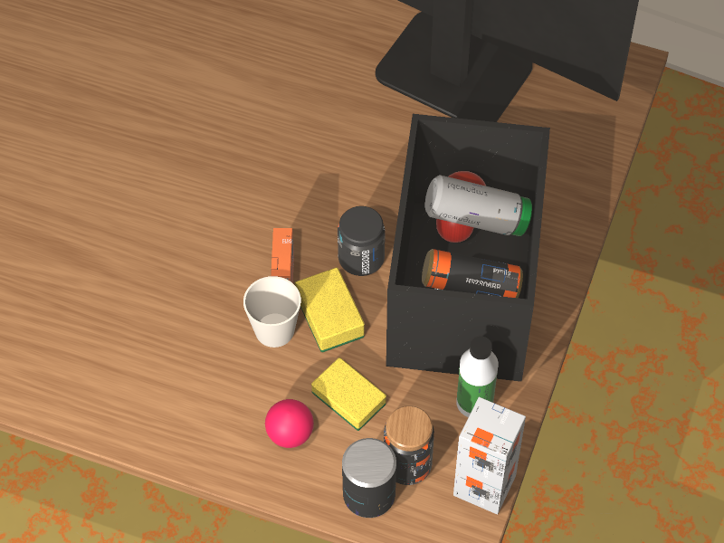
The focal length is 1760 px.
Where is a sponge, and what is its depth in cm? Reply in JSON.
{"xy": [329, 309], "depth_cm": 259.1}
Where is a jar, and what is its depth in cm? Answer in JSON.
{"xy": [410, 443], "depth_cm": 238.6}
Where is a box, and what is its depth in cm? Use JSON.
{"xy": [488, 455], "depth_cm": 232.5}
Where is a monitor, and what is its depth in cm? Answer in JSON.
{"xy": [494, 71], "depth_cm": 285.8}
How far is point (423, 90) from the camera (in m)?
2.839
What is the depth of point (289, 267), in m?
2.588
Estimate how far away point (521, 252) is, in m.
2.687
